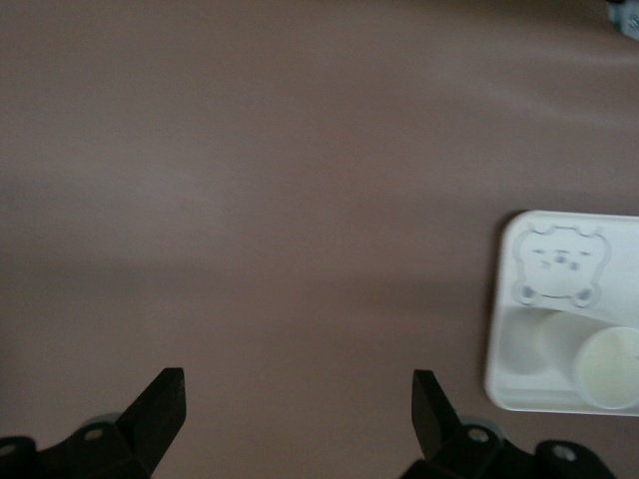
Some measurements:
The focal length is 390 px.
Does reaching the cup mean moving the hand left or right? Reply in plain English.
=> Horizontally, the cup is offset from the gripper to the right.
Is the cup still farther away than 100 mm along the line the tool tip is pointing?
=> yes
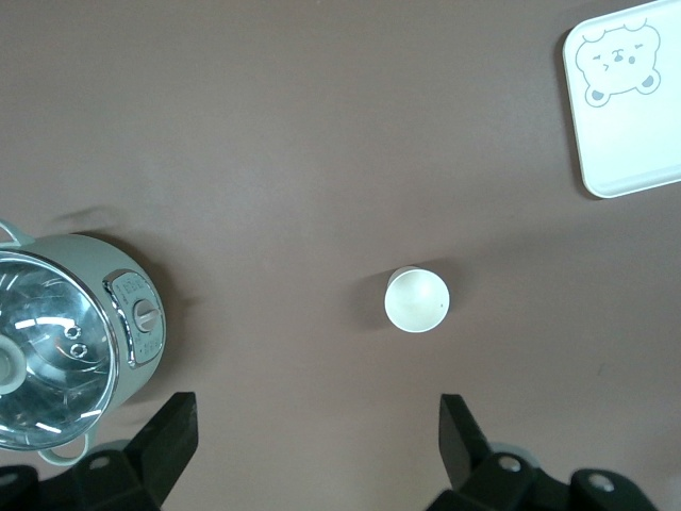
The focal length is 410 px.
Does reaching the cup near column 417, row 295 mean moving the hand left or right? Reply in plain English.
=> Horizontally, the cup near column 417, row 295 is offset from the gripper to the right.
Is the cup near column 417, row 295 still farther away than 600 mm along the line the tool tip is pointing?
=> no
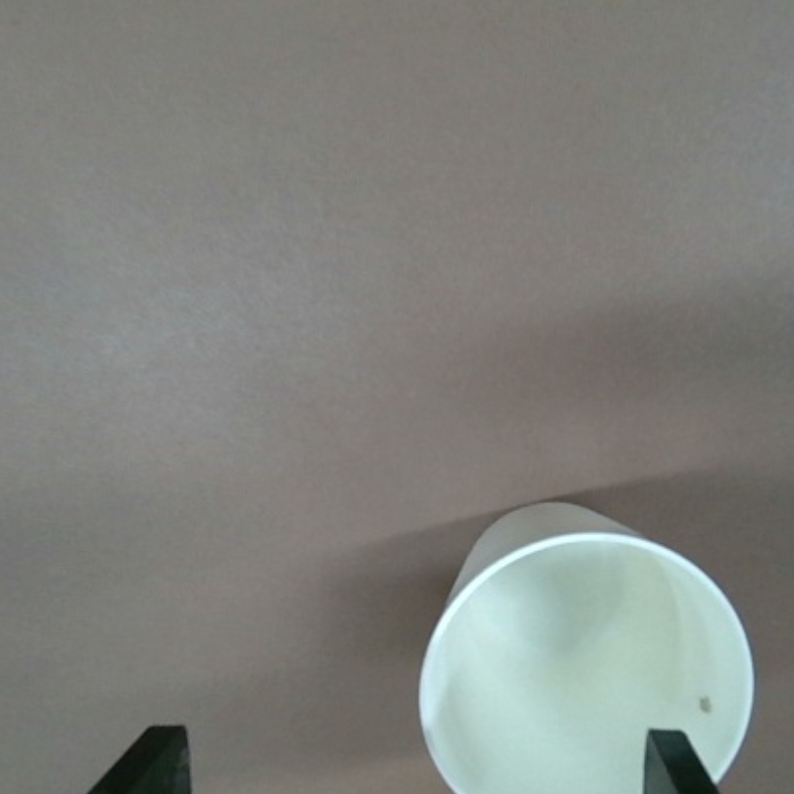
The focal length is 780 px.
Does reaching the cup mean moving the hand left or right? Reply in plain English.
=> Horizontally, the cup is offset from the gripper to the right.
